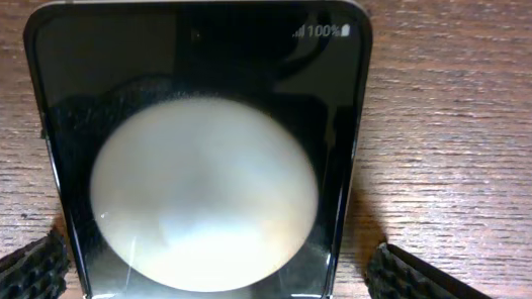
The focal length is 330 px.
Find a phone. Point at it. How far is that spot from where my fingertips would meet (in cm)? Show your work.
Where the fingertips would meet: pixel (220, 260), depth ~ 9.5 cm
Phone: pixel (267, 54), depth ~ 7.2 cm
Forward = object depth - fingertip depth = 7.2 - 9.5 = -2.3 cm
Right of the fingertips ~ 1.0 cm
Down from the fingertips ~ -5.3 cm
Distance = sqrt(forward**2 + right**2 + down**2) = sqrt((-2.3)**2 + 1.0**2 + (-5.3)**2) = 5.9 cm
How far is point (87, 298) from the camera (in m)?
0.098
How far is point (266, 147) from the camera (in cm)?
8.0
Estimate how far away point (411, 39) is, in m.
0.076
